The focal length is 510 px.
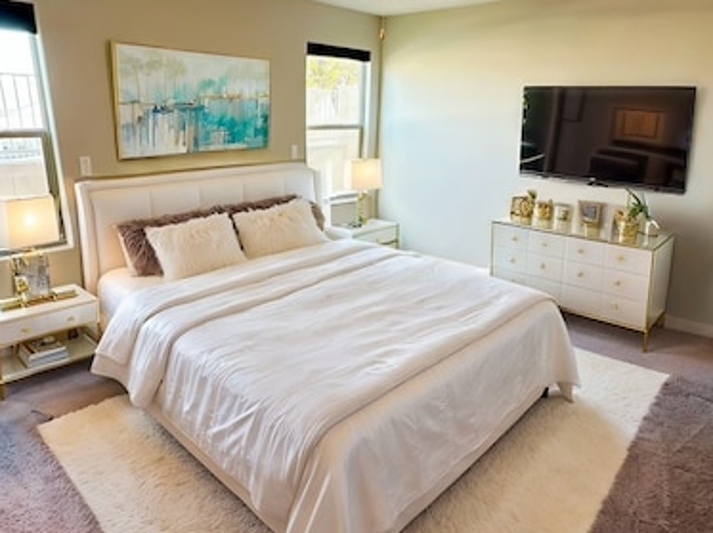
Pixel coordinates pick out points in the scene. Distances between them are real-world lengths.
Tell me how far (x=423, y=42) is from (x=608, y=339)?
3.15 meters

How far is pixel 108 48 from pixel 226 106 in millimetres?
947

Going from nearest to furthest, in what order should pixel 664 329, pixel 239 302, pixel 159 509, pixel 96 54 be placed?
pixel 159 509 < pixel 239 302 < pixel 96 54 < pixel 664 329

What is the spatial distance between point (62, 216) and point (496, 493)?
121 inches

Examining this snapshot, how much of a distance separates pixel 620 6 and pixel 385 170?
2547mm

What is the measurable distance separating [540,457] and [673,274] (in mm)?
2280

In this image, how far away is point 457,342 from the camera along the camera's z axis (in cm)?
230

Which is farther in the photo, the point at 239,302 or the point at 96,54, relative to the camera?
the point at 96,54

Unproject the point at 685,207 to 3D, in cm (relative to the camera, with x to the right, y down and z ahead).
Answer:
(238, -44, 386)

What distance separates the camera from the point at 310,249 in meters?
3.69

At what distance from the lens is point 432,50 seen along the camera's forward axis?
4924 millimetres

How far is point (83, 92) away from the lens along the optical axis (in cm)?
323

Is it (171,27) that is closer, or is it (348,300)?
(348,300)

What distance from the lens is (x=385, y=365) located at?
208cm

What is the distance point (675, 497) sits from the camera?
7.57 feet

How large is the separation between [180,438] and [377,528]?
3.61 ft

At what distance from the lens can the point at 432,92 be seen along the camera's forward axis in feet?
16.5

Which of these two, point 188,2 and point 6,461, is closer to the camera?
point 6,461

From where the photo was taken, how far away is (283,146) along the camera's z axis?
4.55 m

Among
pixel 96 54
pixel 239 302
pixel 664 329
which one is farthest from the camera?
pixel 664 329

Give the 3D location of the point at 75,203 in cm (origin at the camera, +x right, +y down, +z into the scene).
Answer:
(-189, -43, 333)

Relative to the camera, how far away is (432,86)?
16.4 ft

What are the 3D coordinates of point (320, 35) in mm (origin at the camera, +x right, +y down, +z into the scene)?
(-351, -2114, 4630)
